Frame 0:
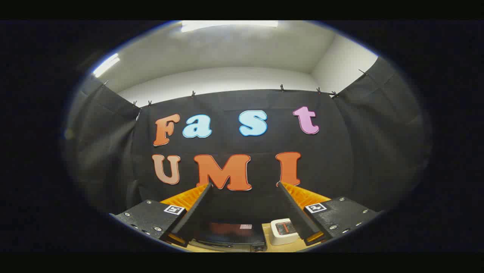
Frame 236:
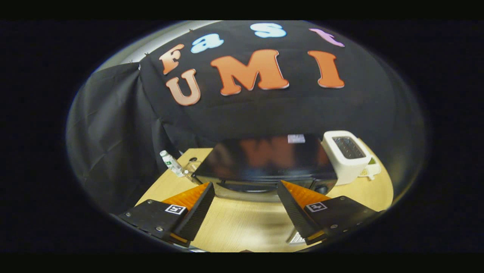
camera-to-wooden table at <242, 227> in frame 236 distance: 300 millimeters.
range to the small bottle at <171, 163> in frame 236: 551 millimeters.
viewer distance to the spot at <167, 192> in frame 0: 648 millimeters.
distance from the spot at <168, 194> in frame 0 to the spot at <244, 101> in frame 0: 890 millimeters.
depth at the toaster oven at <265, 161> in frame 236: 316 millimeters.
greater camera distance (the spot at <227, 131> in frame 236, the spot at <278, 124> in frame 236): The spot at <227, 131> in frame 236.
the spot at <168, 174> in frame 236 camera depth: 649 millimeters.
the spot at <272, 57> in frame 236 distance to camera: 370 millimeters.
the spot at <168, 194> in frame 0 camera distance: 644 millimeters.
